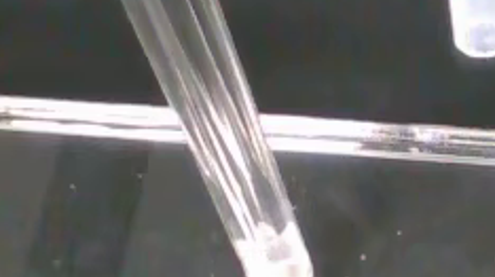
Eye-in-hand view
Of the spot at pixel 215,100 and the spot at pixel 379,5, the spot at pixel 379,5 is lower.
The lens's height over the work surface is 27.4cm.
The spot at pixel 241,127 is 7.0cm above the work surface.
